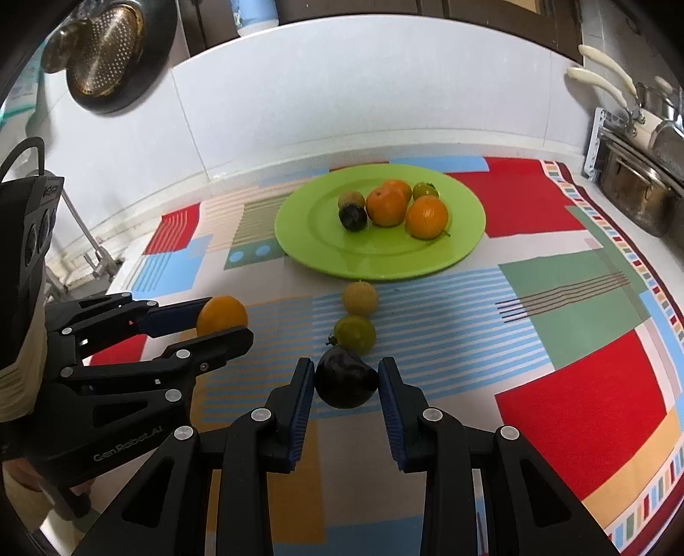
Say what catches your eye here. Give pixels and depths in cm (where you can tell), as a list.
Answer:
- dark purple fruit (346, 383): 11.2 cm
- colourful mat (577, 300)
- colander (107, 56)

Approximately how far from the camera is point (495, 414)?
131 mm

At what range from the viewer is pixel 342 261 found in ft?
0.714

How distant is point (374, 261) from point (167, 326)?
0.534 feet

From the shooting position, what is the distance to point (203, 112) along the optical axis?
26.5cm

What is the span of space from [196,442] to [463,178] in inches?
15.44

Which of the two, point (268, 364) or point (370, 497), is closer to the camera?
point (370, 497)

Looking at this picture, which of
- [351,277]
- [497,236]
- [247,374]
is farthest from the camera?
[497,236]

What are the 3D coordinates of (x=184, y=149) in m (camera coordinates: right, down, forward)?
(-0.245, -0.220, 0.300)

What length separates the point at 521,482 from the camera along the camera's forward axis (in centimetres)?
4.4

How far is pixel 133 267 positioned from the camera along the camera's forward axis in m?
0.276

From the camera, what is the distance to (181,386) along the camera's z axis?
0.295ft

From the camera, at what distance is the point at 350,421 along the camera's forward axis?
5.71 inches

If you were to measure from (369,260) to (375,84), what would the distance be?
0.261 meters

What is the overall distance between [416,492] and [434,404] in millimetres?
56

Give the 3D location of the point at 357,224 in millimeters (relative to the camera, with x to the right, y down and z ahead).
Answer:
(11, -67, 248)

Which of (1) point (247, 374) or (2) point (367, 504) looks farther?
(1) point (247, 374)

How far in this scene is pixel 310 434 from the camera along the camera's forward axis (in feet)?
0.467
